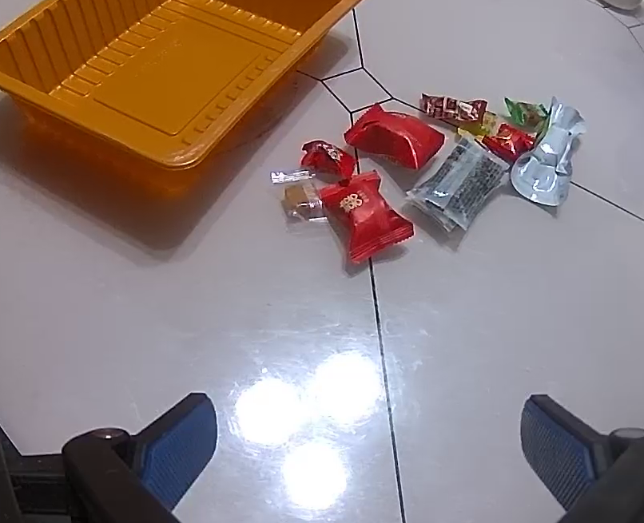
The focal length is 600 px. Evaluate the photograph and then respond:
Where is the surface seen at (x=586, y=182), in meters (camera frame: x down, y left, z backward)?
(-0.069, -0.226, -0.475)

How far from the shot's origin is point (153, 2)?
0.51m

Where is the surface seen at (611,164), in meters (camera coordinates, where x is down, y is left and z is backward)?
(-0.089, -0.263, -0.494)

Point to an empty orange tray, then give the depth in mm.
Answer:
[160,41], 493 mm

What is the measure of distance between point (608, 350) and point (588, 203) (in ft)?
0.45

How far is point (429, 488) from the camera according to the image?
31.9 cm

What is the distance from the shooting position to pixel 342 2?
1.478 ft

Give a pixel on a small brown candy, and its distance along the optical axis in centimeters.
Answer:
(300, 200), 40.2 centimeters

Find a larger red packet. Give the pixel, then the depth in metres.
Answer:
[393,137], 0.428 metres

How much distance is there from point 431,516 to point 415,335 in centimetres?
11.5

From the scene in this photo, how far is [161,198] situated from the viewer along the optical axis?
40.4 centimetres

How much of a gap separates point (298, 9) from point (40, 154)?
0.856 feet

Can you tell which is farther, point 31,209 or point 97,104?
point 97,104

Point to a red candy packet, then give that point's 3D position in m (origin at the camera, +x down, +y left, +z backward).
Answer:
[365,215], at (-0.029, -0.028, -0.384)

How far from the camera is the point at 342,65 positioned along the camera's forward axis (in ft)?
1.67

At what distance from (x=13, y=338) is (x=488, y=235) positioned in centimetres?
33.3

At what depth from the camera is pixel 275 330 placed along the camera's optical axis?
0.36m

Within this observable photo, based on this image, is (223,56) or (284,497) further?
(223,56)

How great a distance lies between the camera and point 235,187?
0.42 meters

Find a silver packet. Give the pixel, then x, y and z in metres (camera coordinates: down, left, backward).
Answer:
(548, 153), at (-0.088, -0.182, -0.453)

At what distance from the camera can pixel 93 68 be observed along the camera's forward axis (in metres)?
0.47

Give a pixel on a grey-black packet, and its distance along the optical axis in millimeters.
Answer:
(459, 181), 418 millimeters

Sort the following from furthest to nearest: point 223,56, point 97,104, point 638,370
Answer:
point 223,56
point 97,104
point 638,370
